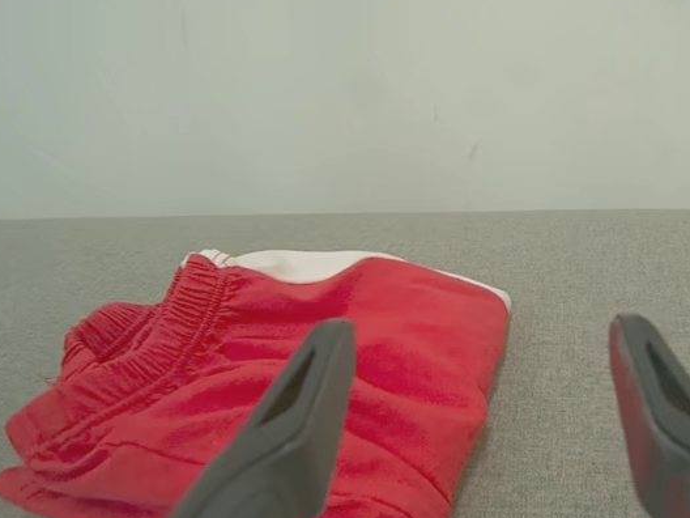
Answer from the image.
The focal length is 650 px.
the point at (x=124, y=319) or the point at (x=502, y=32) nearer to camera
The point at (x=124, y=319).

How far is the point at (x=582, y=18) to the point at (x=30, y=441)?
515 millimeters.

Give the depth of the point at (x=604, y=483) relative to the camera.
208 millimeters.

